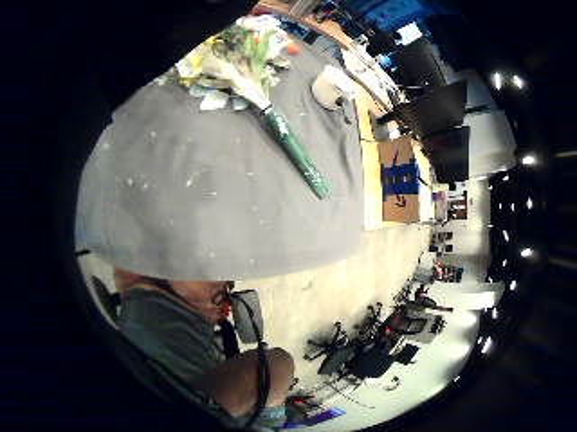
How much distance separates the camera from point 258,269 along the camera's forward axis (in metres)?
0.239

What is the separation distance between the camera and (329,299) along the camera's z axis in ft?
3.320

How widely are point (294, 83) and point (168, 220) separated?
41.5 cm

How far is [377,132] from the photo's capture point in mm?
481

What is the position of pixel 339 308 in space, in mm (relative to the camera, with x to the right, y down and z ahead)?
(469, 1086, 1066)

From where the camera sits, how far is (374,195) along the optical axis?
461mm

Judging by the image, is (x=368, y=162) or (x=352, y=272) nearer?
(x=368, y=162)

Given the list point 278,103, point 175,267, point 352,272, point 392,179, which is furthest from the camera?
point 352,272

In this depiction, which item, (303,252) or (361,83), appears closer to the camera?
(303,252)

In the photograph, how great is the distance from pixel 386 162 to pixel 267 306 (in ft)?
3.565

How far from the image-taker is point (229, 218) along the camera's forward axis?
0.726ft

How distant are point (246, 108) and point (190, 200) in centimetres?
20.4

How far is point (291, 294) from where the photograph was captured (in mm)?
867

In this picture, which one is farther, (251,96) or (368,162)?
(368,162)

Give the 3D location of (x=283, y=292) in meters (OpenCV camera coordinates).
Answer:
(-0.051, 0.666, 0.846)

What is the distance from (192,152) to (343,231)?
37.9 cm

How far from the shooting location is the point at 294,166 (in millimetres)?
287

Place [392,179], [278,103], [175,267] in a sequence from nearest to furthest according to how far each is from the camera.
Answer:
[175,267], [278,103], [392,179]

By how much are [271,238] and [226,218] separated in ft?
0.296

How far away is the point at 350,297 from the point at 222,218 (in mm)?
1509

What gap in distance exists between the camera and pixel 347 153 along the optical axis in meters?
0.376

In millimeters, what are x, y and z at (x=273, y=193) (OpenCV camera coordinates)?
(-34, -6, 261)

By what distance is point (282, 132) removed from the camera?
24.3 cm
